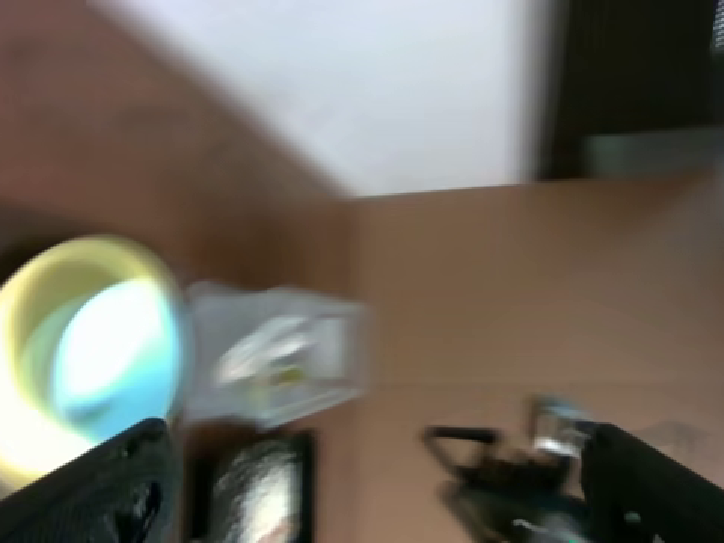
Q: Of the spot at pixel x=315, y=98 and the spot at pixel x=438, y=322, which has the smaller depth?
A: spot at pixel x=315, y=98
Q: what's the gap in depth from the spot at pixel x=49, y=216 to the spot at pixel x=251, y=134
[cm] Round it. Number only.
A: 30
Q: What's the range from the camera to the spot at pixel x=524, y=359, in cm? Round it. Number only.
A: 98
Q: please estimate depth for the spot at pixel x=507, y=317
[cm] Round it. Number only.
A: 100
Q: I want to know how far the spot at pixel x=251, y=134 is from the spot at pixel x=507, y=317. [cm] Round it. Number only.
A: 62
Q: What's the distance from my viewpoint to the spot at pixel x=361, y=234, in cm? Round it. Number only.
A: 111
